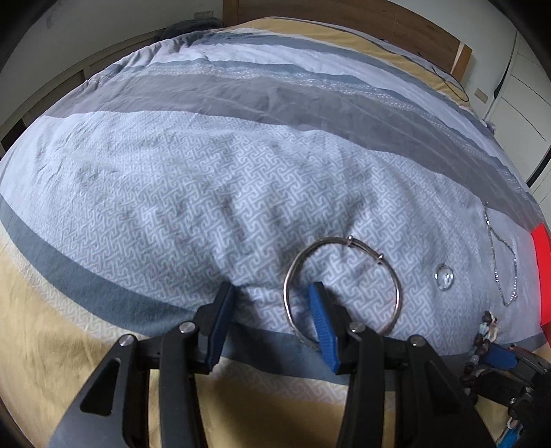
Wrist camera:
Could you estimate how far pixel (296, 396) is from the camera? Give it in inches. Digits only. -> 3.0
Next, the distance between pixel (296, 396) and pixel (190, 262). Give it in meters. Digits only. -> 0.086
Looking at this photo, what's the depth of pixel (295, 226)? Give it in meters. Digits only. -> 0.120
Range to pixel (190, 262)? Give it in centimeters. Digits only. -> 10.3
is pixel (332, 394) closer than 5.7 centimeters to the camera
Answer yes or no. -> no
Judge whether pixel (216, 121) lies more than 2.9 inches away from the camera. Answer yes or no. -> yes
